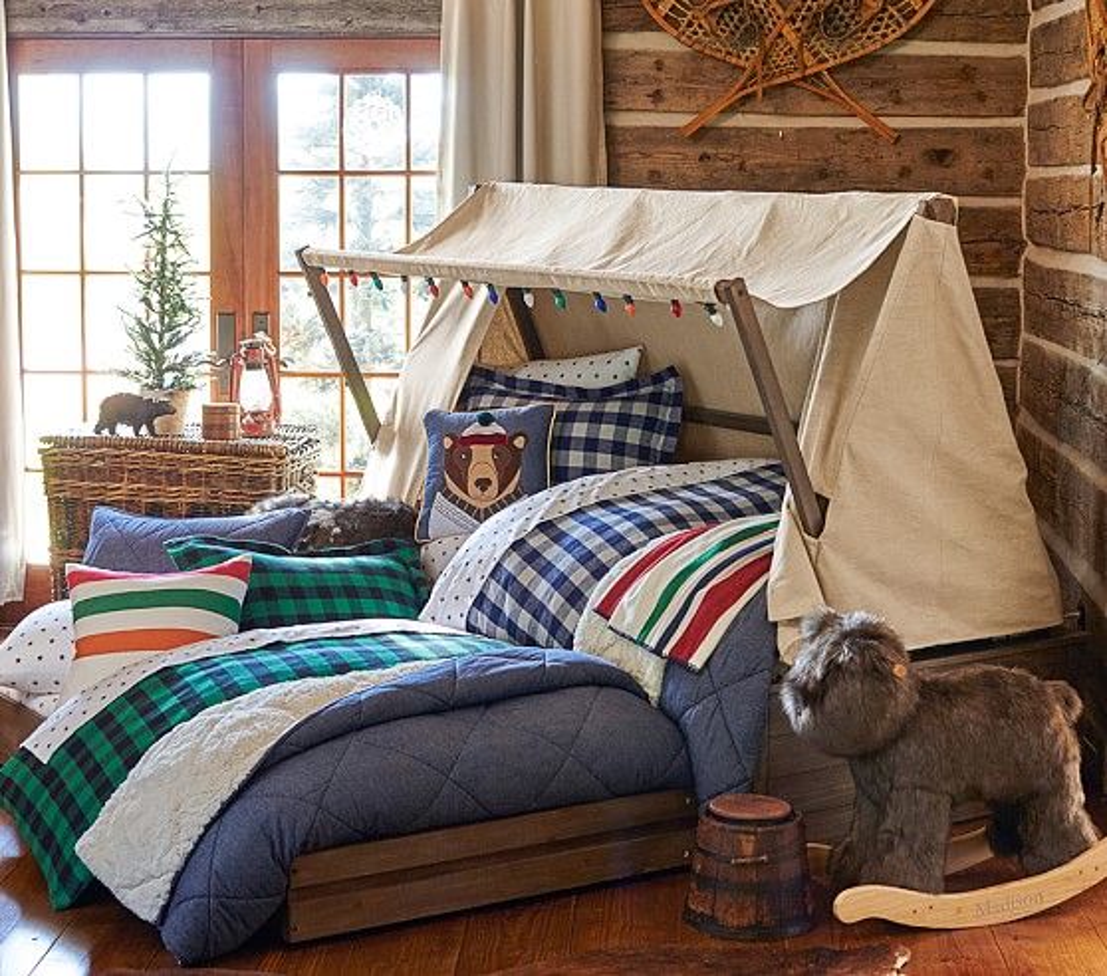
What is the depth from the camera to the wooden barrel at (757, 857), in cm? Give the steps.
Edges: (748, 793), (748, 939)
Physical span across the view ~ 24.4 cm
Span in pixels = 939 - 793 = 146 px
Focal length ~ 1940 px
Depth = focal length * physical span / span in pixels = 1940 * 24.4 / 146 = 324.2 cm
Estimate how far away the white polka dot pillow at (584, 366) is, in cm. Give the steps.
Edges: (508, 372), (642, 352)
Physical span across the view ~ 32.9 cm
Span in pixels = sqrt((642 - 508)**2 + (372 - 352)**2) = 135 px
Depth = focal length * physical span / span in pixels = 1940 * 32.9 / 135 = 472.8 cm
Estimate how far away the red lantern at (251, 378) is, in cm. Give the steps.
Edges: (254, 333), (255, 437)
Physical span across the view ~ 27.4 cm
Span in pixels = sqrt((255 - 254)**2 + (437 - 333)**2) = 104 px
Depth = focal length * physical span / span in pixels = 1940 * 27.4 / 104 = 511.1 cm
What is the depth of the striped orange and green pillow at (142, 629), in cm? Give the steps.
Edges: (66, 585), (248, 585)
Physical span across the view ~ 35.2 cm
Span in pixels = 248 - 66 = 182 px
Depth = focal length * physical span / span in pixels = 1940 * 35.2 / 182 = 375.2 cm
